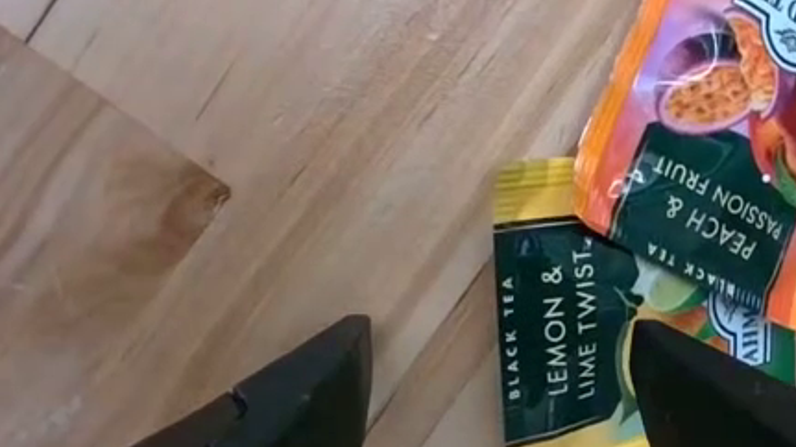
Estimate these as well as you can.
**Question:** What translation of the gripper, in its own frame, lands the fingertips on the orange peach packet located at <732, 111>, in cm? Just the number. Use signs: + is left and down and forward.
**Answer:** (-4.3, -4.0, 2.1)

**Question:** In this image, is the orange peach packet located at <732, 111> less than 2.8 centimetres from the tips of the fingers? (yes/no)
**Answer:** No

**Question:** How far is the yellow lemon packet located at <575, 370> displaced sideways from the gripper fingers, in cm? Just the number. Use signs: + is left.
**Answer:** -1.2

